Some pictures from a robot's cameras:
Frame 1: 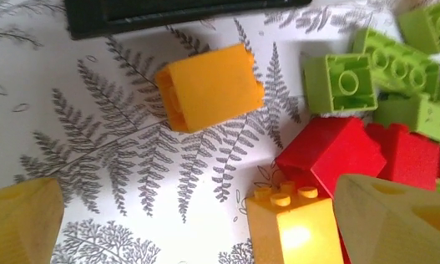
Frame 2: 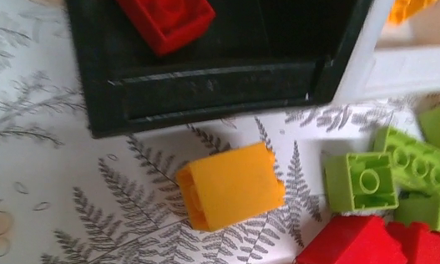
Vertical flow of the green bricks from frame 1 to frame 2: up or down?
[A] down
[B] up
A
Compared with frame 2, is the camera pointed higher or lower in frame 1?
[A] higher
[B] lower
B
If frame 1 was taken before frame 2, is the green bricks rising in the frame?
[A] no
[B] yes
A
